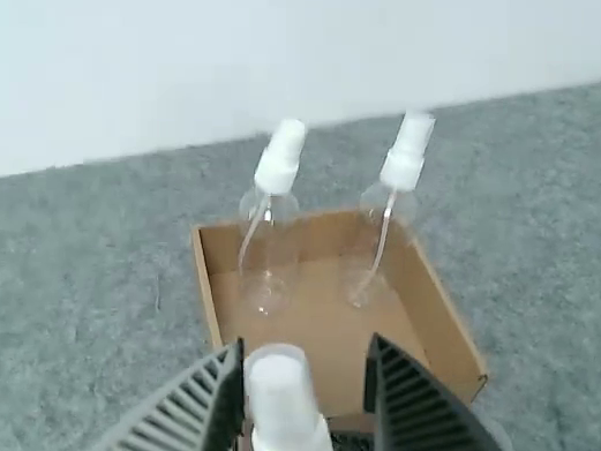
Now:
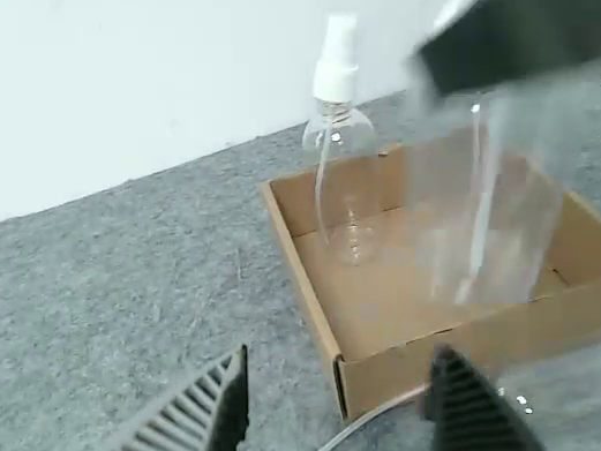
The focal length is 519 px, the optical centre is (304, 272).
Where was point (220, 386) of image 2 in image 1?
on the gripper
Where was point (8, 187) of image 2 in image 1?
out of view
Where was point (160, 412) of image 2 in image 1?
on the gripper
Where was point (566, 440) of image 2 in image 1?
out of view
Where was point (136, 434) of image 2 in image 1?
on the gripper
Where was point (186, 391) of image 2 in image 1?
on the gripper
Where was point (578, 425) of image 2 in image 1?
out of view
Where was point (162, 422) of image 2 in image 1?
on the gripper
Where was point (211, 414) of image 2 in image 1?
on the gripper
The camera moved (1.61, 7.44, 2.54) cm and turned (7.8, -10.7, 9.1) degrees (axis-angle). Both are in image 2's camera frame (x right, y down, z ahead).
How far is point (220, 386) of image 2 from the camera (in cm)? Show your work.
Match in image 1: it moves with the camera, so can't triangulate
Depth ~ 10.9 cm
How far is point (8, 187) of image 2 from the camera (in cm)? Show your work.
Match in image 1: out of view, so can't triangulate
Depth ~ 44.0 cm
